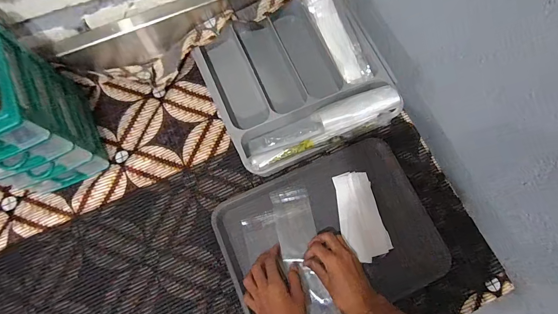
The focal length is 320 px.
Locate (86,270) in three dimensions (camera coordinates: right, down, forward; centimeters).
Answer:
(-33.0, 20.0, 59.4)

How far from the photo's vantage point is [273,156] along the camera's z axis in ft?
1.809

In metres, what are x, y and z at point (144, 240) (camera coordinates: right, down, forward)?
(-0.238, 0.152, 0.604)

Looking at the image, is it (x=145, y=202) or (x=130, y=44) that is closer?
(x=145, y=202)

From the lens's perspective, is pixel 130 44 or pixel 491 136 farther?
pixel 130 44

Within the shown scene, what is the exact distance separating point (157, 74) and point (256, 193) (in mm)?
336

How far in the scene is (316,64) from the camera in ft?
2.240

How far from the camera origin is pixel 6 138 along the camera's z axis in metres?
0.490

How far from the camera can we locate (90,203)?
63.5 centimetres

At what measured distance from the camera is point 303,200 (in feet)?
1.942

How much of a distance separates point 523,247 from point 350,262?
0.376m

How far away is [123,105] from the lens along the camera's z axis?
0.696 meters

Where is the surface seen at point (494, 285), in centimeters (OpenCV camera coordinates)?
(38.2, 22.8, 51.3)

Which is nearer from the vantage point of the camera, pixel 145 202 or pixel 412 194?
pixel 412 194

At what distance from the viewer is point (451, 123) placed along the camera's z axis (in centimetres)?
64.0

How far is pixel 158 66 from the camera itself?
71.5 cm

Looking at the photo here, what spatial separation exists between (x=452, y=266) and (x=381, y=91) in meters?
0.342

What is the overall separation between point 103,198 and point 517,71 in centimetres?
73.6

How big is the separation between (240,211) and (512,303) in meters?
0.659

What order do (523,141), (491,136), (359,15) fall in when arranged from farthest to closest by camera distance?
(359,15) → (491,136) → (523,141)

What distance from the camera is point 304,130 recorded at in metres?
0.629

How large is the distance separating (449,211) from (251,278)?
0.374 metres

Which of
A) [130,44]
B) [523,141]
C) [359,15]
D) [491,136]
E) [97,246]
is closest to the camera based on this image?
[523,141]
